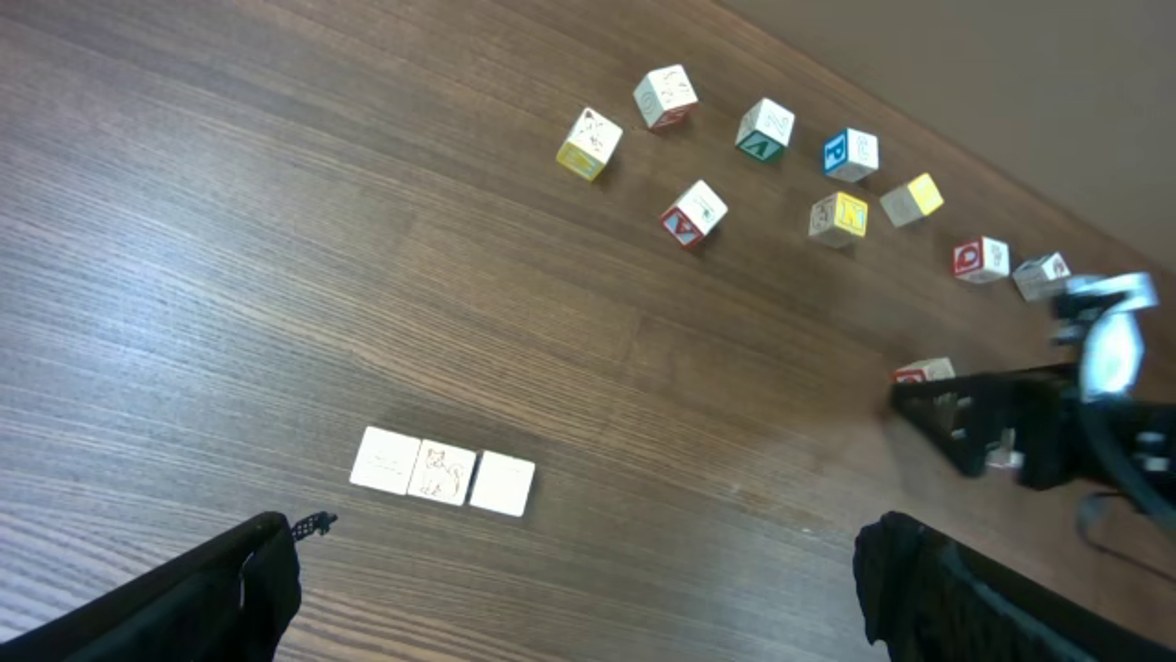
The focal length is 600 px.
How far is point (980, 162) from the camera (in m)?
0.56
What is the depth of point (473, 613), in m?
0.34
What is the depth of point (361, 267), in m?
0.35
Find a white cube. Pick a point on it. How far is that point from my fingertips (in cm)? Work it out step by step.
Where the fingertips would meet: pixel (584, 543), depth ≈ 9.5 cm
White cube: pixel (664, 92), depth ≈ 41.8 cm
Forward = object depth - fingertip depth = 41.8 - 9.5 = 32.3 cm
Right of the fingertips ≈ 5.3 cm
Down from the fingertips ≈ -20.2 cm
Straight-line distance = √(forward² + right² + down²) = √(32.3² + 5.3² + (-20.2)²) = 38.5 cm
